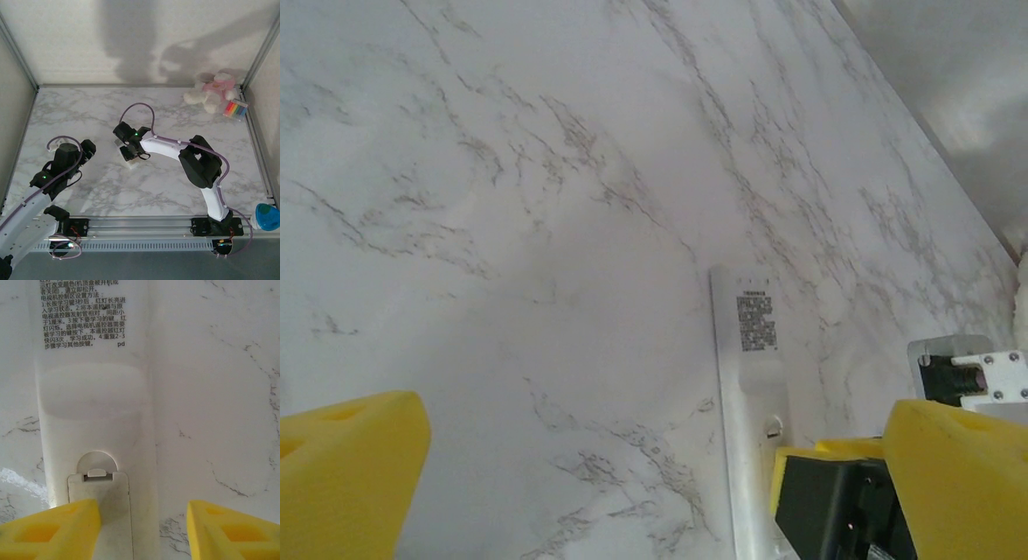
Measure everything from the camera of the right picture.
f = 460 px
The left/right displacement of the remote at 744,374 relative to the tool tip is 52 millimeters right.
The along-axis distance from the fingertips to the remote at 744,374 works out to 145 millimeters.
